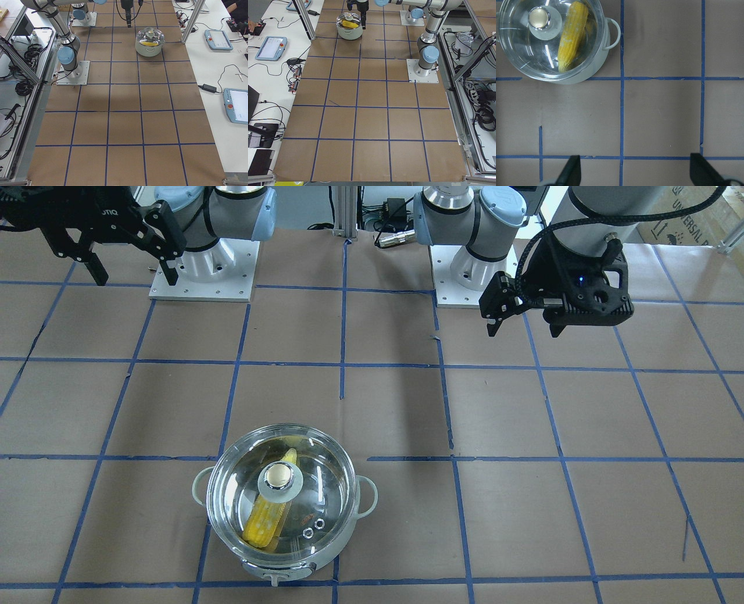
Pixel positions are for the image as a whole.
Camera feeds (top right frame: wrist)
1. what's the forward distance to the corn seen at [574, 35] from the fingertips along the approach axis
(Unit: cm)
30 cm
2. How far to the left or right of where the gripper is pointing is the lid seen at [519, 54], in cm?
left 25 cm
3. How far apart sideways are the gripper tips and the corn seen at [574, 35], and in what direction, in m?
left 0.13 m
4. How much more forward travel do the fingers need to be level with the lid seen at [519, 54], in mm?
276 mm
